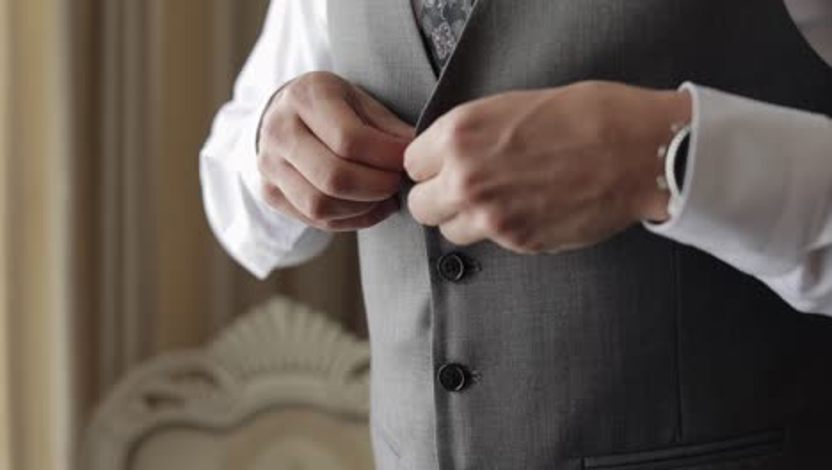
Looking at this photo, what's the depth of the wristwatch? I'd say 81.7 centimetres.
